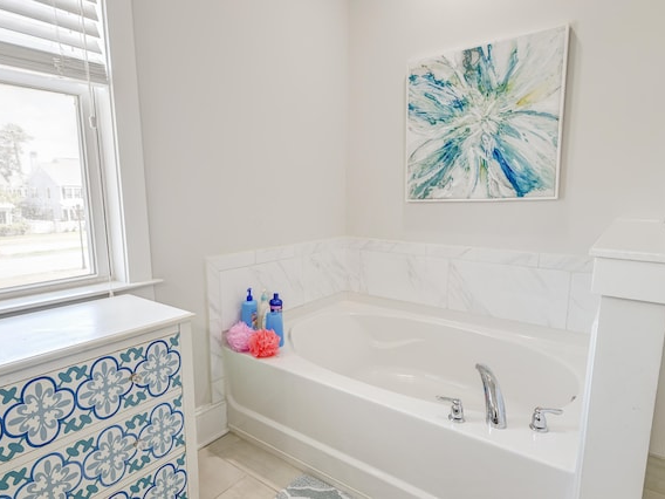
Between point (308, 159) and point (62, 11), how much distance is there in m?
1.34

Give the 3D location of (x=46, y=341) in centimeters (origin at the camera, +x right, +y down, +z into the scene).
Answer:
(-78, 25, 105)

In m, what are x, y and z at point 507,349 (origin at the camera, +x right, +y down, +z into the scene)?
(0.92, 0.53, 2.02)

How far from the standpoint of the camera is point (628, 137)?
1.74 metres

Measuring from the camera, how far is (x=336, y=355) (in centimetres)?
235

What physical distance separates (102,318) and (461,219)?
6.00ft

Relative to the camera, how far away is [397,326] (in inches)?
94.7

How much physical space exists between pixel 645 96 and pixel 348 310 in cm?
186

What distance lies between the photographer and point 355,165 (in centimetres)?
264

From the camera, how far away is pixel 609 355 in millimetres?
880

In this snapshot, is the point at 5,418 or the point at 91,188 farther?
the point at 91,188

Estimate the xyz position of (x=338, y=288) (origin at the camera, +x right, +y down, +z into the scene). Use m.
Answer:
(0.05, 0.28, 2.69)

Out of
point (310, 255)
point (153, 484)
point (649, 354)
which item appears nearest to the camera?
point (649, 354)

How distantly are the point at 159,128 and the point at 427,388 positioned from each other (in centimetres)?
194

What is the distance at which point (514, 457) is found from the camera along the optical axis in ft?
3.93

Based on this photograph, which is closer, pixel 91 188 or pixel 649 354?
pixel 649 354

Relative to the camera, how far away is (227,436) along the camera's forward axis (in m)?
1.96

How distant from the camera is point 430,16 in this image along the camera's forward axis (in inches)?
86.6

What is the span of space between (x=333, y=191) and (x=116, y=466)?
1896mm

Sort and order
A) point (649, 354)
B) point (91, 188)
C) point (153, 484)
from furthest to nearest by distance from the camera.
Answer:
1. point (91, 188)
2. point (153, 484)
3. point (649, 354)

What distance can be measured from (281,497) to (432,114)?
207 centimetres

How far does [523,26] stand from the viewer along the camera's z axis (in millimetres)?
1925

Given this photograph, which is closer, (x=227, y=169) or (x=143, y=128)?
(x=143, y=128)
